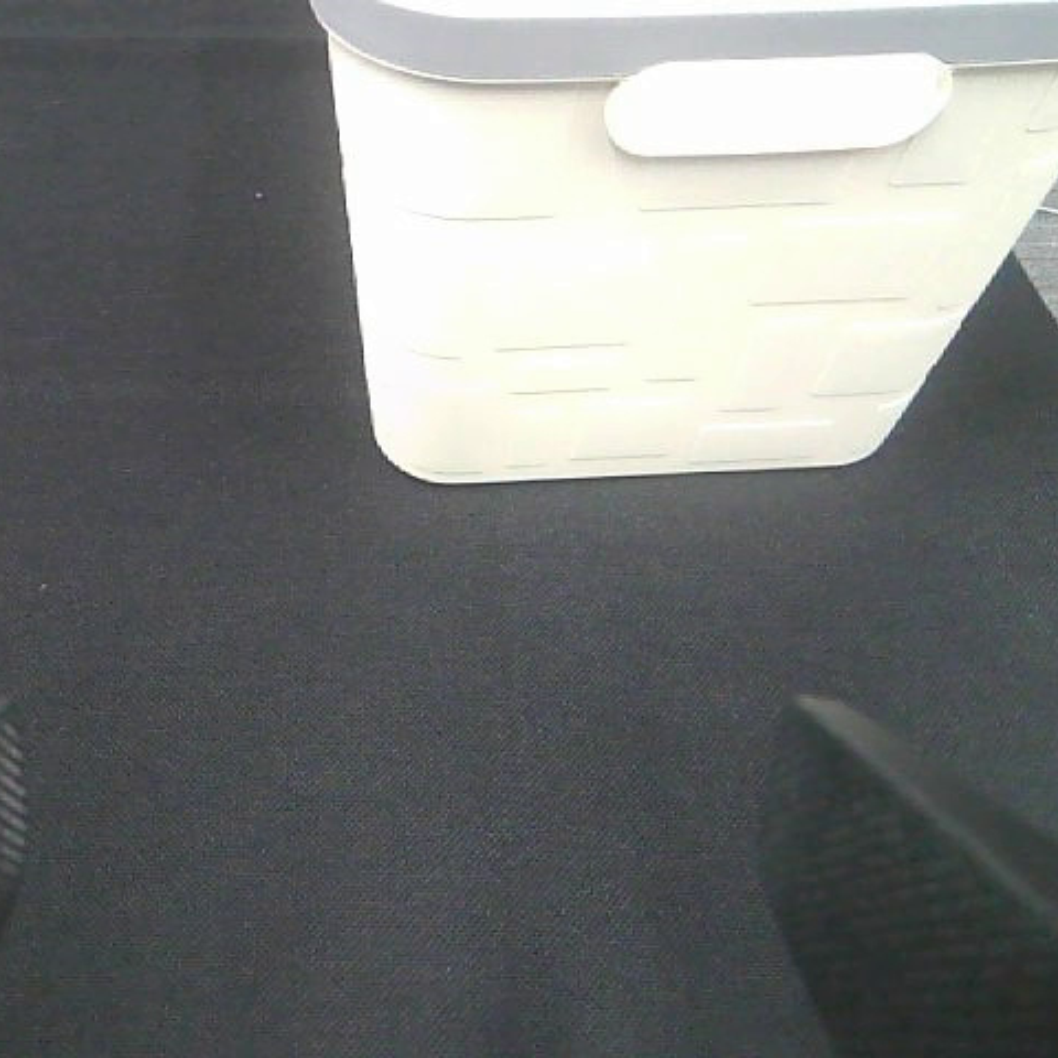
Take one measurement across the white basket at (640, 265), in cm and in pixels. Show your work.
True span: about 20.9 cm
Edges: (351, 242), (1012, 242)
Apparent span = 1012 - 351 = 661 px
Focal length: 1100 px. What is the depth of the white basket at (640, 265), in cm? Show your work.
Distance from the camera = focal length * true span / apparent span = 1100 * 20.9 / 661 = 34.8 cm
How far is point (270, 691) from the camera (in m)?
0.391
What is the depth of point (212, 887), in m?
0.349
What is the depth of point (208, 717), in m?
0.385
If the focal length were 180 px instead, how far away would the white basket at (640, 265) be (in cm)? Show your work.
Distance from the camera = focal length * true span / apparent span = 180 * 20.9 / 661 = 5.7 cm
